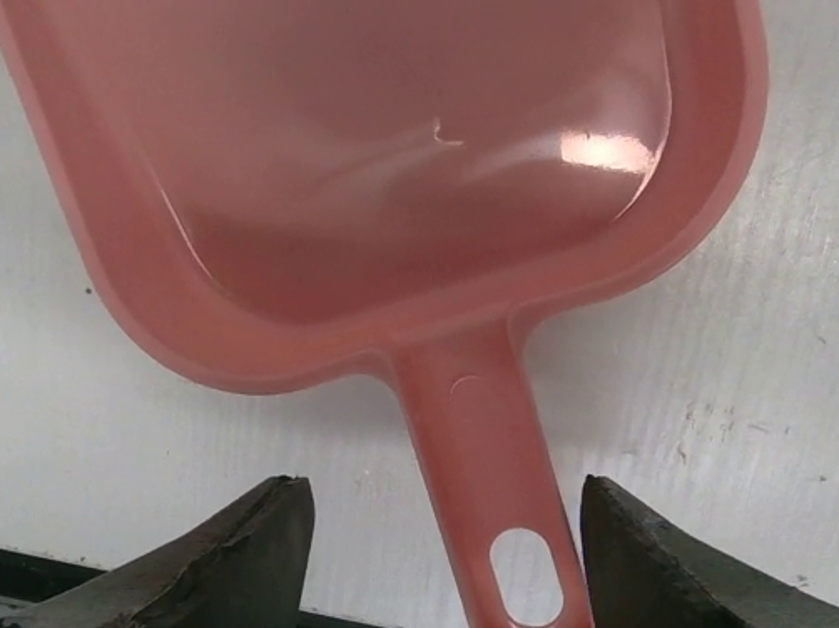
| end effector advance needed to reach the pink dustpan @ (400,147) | 0.066 metres. |
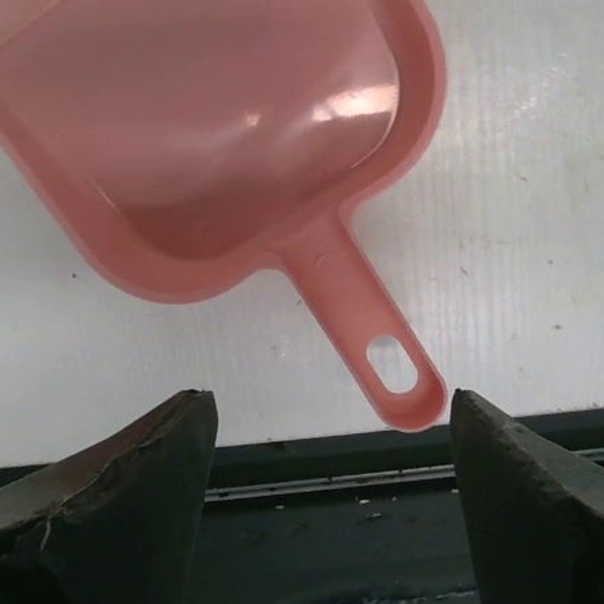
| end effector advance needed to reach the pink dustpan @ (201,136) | 0.109 metres. |
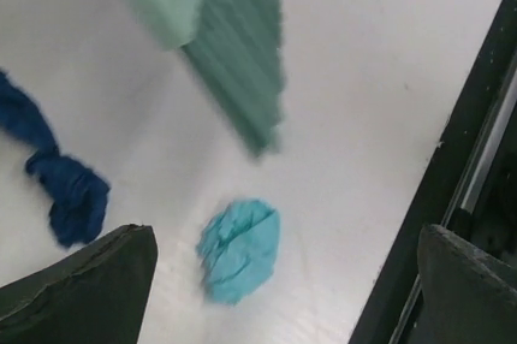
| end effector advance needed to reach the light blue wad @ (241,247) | 0.079 metres. |
